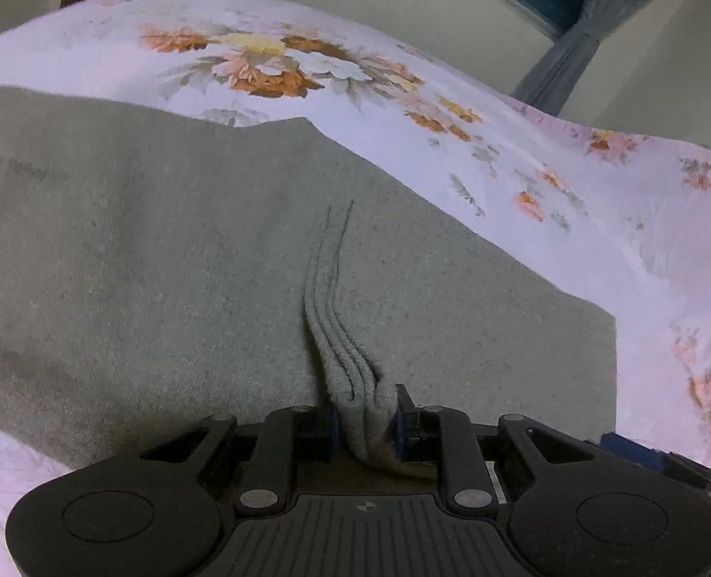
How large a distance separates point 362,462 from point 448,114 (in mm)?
554

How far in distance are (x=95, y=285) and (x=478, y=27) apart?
1.97 meters

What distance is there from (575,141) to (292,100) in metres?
0.89

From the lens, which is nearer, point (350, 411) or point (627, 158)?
point (350, 411)

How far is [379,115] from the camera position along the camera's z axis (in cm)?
39.5

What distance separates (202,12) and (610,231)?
2.766 ft

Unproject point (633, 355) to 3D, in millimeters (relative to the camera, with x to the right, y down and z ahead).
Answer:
(319, 73, 327)

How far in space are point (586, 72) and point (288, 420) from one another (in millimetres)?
2229

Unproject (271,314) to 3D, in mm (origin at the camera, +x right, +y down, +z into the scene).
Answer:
(-39, 12, 168)

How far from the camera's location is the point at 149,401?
12.0 cm

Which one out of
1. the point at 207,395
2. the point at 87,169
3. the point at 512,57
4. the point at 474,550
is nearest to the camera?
the point at 474,550

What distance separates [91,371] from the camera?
115mm

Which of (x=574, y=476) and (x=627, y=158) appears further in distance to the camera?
(x=627, y=158)

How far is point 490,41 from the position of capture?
1.46 metres

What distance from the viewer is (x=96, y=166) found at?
0.537ft

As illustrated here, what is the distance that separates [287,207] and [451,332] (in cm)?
12.1

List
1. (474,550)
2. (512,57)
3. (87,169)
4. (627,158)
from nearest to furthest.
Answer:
1. (474,550)
2. (87,169)
3. (627,158)
4. (512,57)

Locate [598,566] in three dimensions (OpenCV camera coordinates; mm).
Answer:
(37, 42, 34)

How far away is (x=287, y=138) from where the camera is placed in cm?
24.4

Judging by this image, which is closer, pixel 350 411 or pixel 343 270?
pixel 350 411

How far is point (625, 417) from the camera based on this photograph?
0.25 m

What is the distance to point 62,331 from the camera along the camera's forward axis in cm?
11.6

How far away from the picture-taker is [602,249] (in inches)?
18.25
